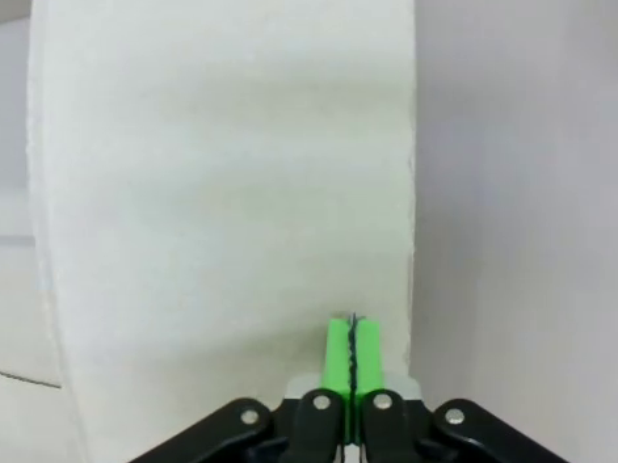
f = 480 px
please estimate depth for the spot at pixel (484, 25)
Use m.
approximately 0.201 m
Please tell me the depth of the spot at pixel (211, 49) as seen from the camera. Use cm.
approximately 12.1 cm
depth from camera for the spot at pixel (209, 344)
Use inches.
approximately 5.5 in
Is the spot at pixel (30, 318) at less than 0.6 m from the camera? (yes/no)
yes
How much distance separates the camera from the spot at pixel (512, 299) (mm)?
approximately 226 mm
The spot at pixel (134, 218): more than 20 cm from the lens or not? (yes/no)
no
